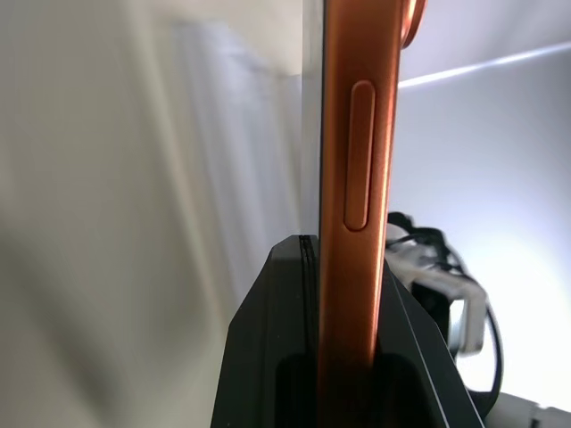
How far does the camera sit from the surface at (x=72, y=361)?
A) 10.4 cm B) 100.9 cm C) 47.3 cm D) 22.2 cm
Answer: A)
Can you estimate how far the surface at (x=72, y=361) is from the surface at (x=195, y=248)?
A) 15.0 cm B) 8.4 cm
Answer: B)
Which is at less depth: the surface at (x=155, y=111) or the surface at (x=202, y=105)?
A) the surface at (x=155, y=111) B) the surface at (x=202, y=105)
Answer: A)
